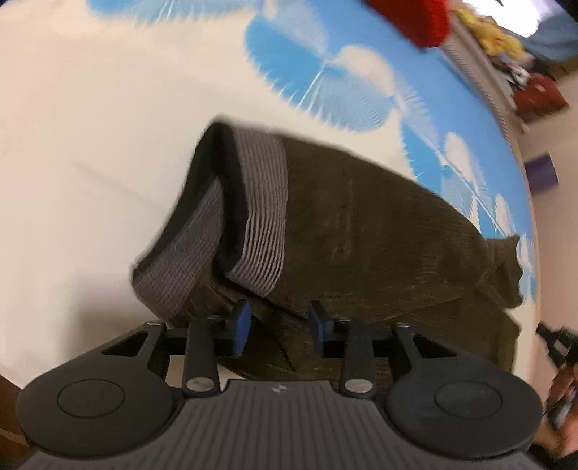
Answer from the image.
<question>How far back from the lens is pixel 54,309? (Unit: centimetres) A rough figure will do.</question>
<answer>14 centimetres.</answer>
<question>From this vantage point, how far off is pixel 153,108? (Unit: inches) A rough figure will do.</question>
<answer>8 inches.</answer>
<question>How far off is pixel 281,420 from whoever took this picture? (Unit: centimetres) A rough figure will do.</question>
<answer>5 centimetres.</answer>
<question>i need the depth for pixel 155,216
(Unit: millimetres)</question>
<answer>190 millimetres.</answer>
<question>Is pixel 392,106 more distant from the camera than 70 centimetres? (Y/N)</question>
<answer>N.</answer>
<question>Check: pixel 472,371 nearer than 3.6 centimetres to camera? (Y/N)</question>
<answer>N.</answer>
